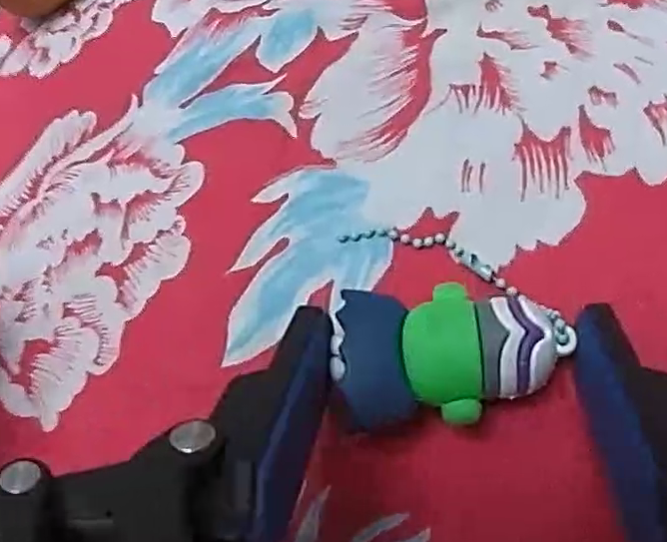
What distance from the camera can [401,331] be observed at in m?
0.121

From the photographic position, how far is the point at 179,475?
78mm

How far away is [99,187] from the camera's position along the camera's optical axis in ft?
0.669

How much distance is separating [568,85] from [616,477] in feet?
0.370

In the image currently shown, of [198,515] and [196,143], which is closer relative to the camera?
[198,515]

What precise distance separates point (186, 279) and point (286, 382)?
79 mm

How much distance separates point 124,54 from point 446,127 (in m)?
0.156

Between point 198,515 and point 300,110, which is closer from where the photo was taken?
point 198,515

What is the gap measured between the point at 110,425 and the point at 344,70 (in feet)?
0.420

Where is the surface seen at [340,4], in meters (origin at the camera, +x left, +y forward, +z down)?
(-0.001, 0.204, -0.094)

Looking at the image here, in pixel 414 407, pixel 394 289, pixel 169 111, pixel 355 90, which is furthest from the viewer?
pixel 169 111

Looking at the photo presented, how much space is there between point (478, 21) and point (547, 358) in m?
0.117

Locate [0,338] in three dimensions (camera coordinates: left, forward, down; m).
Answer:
(0.114, 0.187, 0.027)

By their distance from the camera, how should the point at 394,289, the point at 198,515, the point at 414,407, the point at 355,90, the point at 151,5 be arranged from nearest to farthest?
the point at 198,515, the point at 414,407, the point at 394,289, the point at 355,90, the point at 151,5

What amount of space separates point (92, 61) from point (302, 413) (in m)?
0.215

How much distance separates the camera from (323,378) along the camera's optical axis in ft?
0.377

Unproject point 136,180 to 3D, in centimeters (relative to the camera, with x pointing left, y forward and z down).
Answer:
(6.7, 19.8, -2.8)

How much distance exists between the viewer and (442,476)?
12.2 cm

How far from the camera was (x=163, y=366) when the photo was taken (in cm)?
15.9

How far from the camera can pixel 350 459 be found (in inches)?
5.13

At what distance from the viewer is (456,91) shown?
6.60 inches

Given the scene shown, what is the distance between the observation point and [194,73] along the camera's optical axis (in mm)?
216

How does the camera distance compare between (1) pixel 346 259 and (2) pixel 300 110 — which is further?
(2) pixel 300 110
